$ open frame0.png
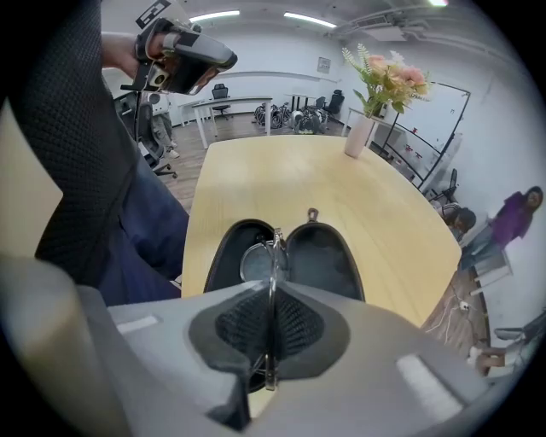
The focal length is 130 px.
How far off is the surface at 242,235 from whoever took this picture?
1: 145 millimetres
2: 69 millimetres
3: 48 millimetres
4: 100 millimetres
1
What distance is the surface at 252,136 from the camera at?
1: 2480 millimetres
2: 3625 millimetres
1
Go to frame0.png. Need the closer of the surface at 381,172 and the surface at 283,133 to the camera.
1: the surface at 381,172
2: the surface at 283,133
1
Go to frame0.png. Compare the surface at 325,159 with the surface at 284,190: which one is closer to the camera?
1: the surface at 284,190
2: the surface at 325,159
1
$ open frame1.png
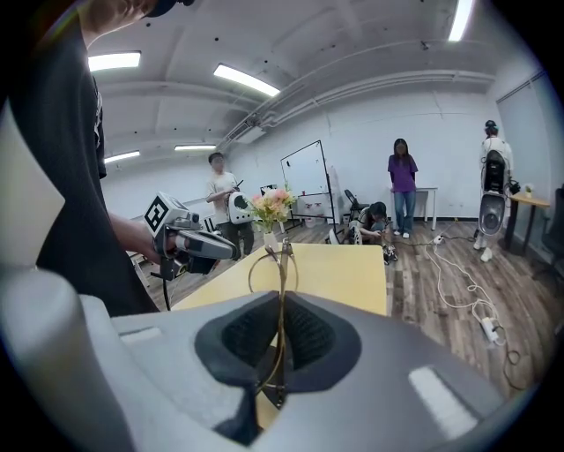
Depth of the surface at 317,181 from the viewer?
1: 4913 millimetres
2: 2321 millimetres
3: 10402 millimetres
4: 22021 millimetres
2
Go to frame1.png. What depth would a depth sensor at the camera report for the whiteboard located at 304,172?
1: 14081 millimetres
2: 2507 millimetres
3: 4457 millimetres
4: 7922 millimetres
2
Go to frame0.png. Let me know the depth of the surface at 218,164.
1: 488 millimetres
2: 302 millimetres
2
